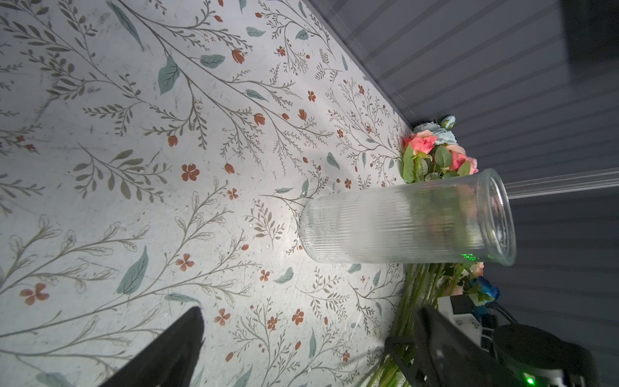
> Of the two, the surface at 355,339 and the surface at 411,211, which one is farther back?
surface at 355,339
> What's the distance to the surface at 538,213 from the camera position (centimeters)? Leave out the unit.
67.0
> Taking depth into account, what's the distance between the surface at 538,213 and the surface at 124,180 (centimeters)? Leave out the unit.
99.3
> Give me the direct distance from the surface at 160,43 to the surface at 420,244. Answer in centimeters. Leave out the unit.
30.0
> How far away from the viewer does the surface at 124,180 sit (centimeters)? Leave out the unit.
17.9
> What depth would a depth sensor at the camera report for the surface at 420,244 (centimeters)? Leave out the unit.
18.4
> Please tell me the depth of the surface at 160,43 as seen from the camera. Answer in centimeters. Leave out the unit.
21.3
